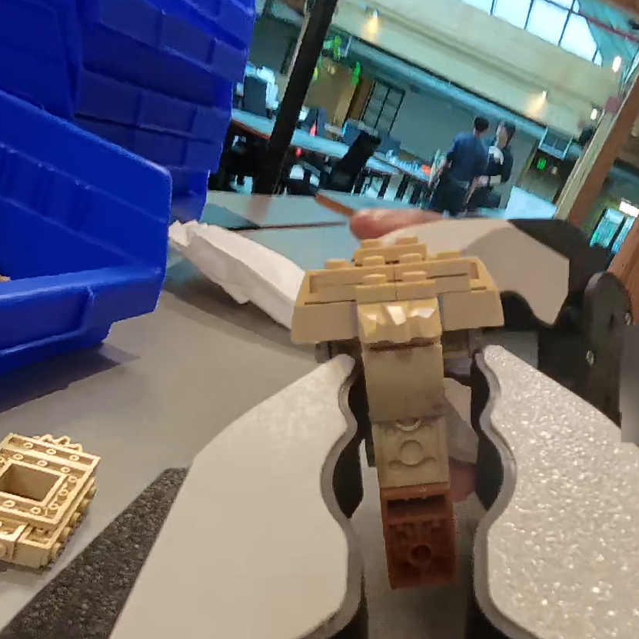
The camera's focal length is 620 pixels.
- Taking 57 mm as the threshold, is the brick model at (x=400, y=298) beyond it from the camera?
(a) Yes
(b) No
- a
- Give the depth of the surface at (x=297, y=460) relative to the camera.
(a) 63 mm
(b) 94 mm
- b
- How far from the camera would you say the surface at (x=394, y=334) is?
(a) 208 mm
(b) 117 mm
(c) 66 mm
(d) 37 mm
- b
